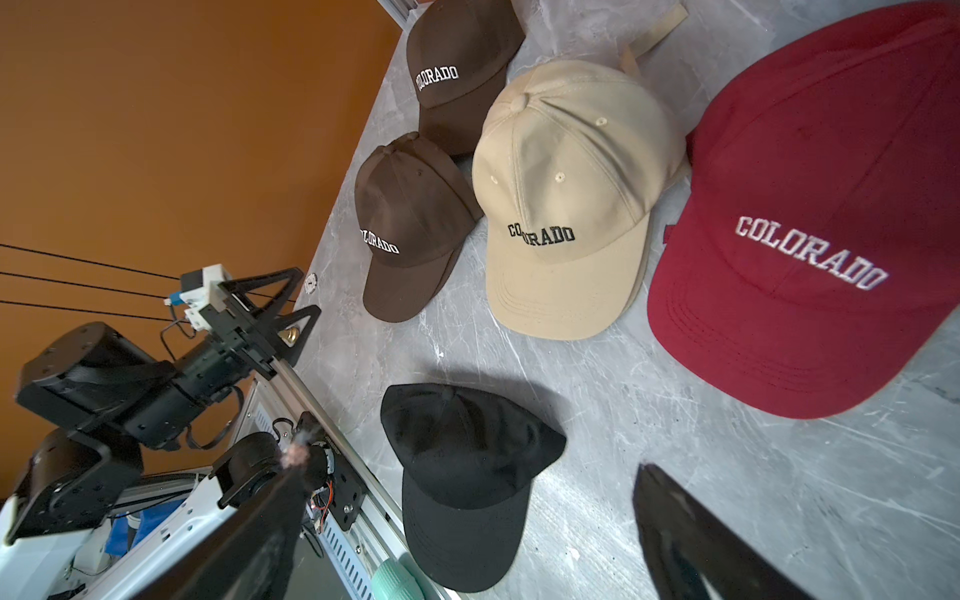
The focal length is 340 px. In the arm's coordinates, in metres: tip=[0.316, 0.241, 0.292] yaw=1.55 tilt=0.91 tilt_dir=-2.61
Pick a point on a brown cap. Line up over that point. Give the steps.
Brown cap: pixel (418, 209)
Going straight down, the gripper lands at: (634, 423)
Gap right in the picture ≈ -0.204 m
Gap up in the picture ≈ 0.226 m
Picture right, in the arm's axes = (cos(yaw), sin(yaw)) = (cos(1.55), sin(1.55)) = (0.021, 1.000)
Picture up, in the arm's axes = (-sin(yaw), cos(yaw)) = (-1.000, 0.021)
Move = gap right × picture right + gap up × picture up = -0.204 × (0.021, 1.000) + 0.226 × (-1.000, 0.021) = (-0.230, -0.199) m
New position = tip + move = (0.316, 0.241) + (-0.230, -0.199) = (0.086, 0.042) m
Distance to move = √((-0.230)² + (-0.199)²) = 0.304 m
Lined up before the move (within 0.02 m)? 0.304 ≥ 0.02, so no
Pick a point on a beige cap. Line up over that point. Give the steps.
Beige cap: pixel (578, 157)
Going straight down, the gripper lands at: (634, 423)
Gap right in the picture ≈ -0.005 m
Gap up in the picture ≈ 0.207 m
Picture right, in the arm's axes = (cos(yaw), sin(yaw)) = (cos(1.55), sin(1.55)) = (0.021, 1.000)
Picture up, in the arm's axes = (-sin(yaw), cos(yaw)) = (-1.000, 0.021)
Move = gap right × picture right + gap up × picture up = -0.005 × (0.021, 1.000) + 0.207 × (-1.000, 0.021) = (-0.207, -0.001) m
New position = tip + move = (0.316, 0.241) + (-0.207, -0.001) = (0.109, 0.240) m
Distance to move = √((-0.207)² + (-0.001)²) = 0.207 m
Lined up before the move (within 0.02 m)? 0.207 ≥ 0.02, so no
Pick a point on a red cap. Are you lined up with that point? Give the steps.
Red cap: pixel (805, 288)
Going straight down, the gripper lands at: (634, 423)
Gap right in the picture ≈ 0.123 m
Gap up in the picture ≈ 0.088 m
Picture right, in the arm's axes = (cos(yaw), sin(yaw)) = (cos(1.55), sin(1.55)) = (0.021, 1.000)
Picture up, in the arm's axes = (-sin(yaw), cos(yaw)) = (-1.000, 0.021)
Move = gap right × picture right + gap up × picture up = 0.123 × (0.021, 1.000) + 0.088 × (-1.000, 0.021) = (-0.085, 0.125) m
New position = tip + move = (0.316, 0.241) + (-0.085, 0.125) = (0.231, 0.366) m
Distance to move = √((-0.085)² + 0.125²) = 0.151 m
Lined up (within 0.02 m)? 0.151 ≥ 0.02, so no
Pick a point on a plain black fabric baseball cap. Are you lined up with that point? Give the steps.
Plain black fabric baseball cap: pixel (471, 444)
Going straight down, the gripper lands at: (634, 423)
Gap right in the picture ≈ -0.138 m
Gap up in the picture ≈ -0.022 m
Picture right, in the arm's axes = (cos(yaw), sin(yaw)) = (cos(1.55), sin(1.55)) = (0.021, 1.000)
Picture up, in the arm's axes = (-sin(yaw), cos(yaw)) = (-1.000, 0.021)
Move = gap right × picture right + gap up × picture up = -0.138 × (0.021, 1.000) + (-0.022) × (-1.000, 0.021) = (0.019, -0.138) m
New position = tip + move = (0.316, 0.241) + (0.019, -0.138) = (0.335, 0.103) m
Distance to move = √(0.019² + (-0.138)²) = 0.139 m
Lined up (within 0.02 m)? 0.139 ≥ 0.02, so no
